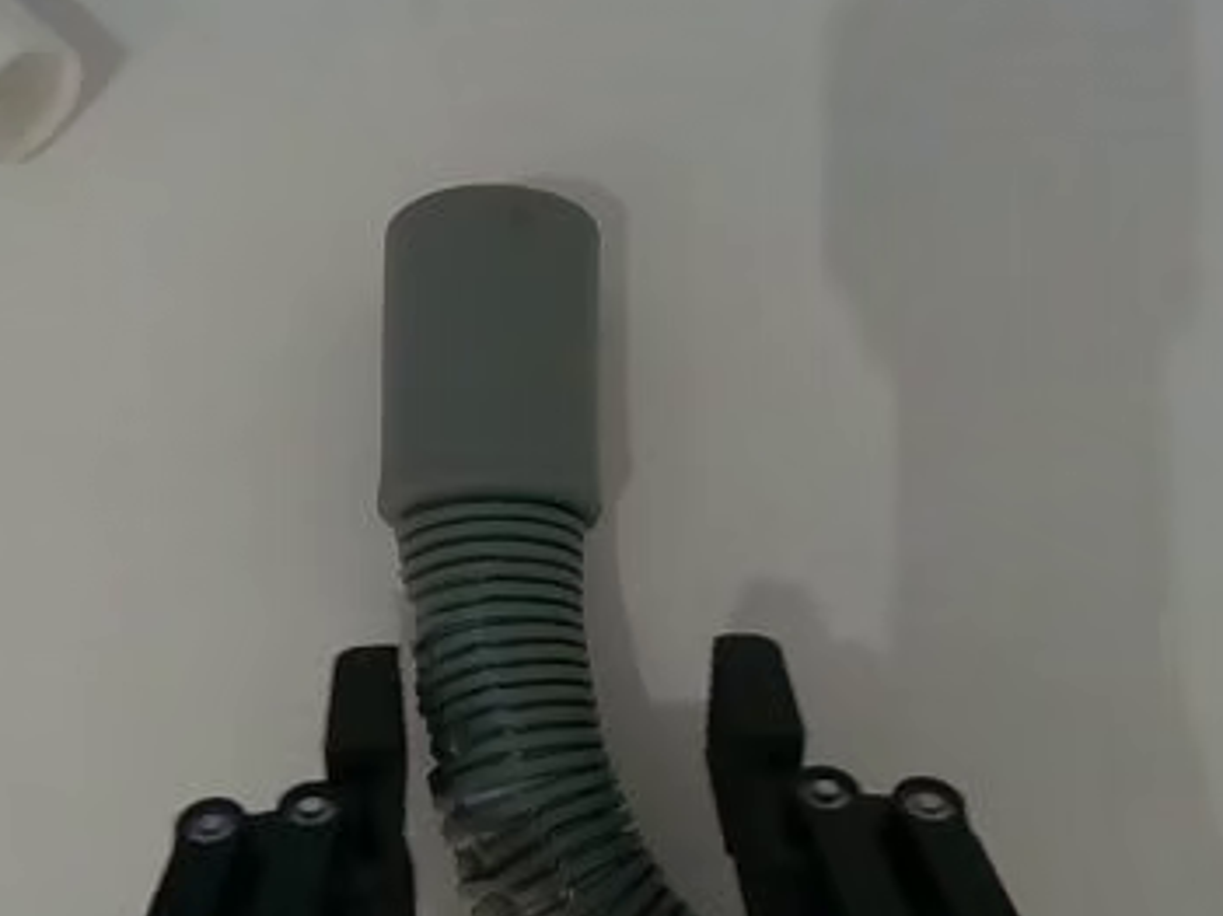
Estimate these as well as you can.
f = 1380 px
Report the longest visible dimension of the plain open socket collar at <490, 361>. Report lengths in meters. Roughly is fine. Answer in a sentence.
The true length of the plain open socket collar at <490, 361>, not its pixel size, is 0.04 meters.

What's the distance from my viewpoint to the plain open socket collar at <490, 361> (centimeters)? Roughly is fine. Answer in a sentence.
The plain open socket collar at <490, 361> sits 17 centimeters from the camera.

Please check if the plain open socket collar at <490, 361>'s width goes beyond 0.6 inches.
yes

